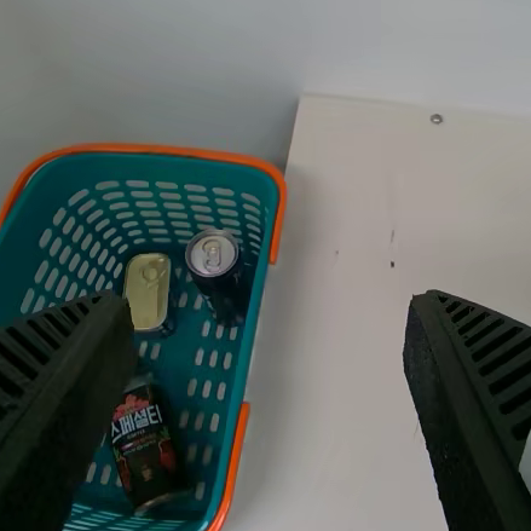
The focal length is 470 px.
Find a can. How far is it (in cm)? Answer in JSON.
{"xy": [213, 253], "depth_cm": 48.0}
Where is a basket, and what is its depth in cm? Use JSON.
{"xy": [103, 205], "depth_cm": 55.8}
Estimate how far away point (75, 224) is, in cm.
53.3
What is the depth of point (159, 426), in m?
0.487
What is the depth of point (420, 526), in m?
0.378
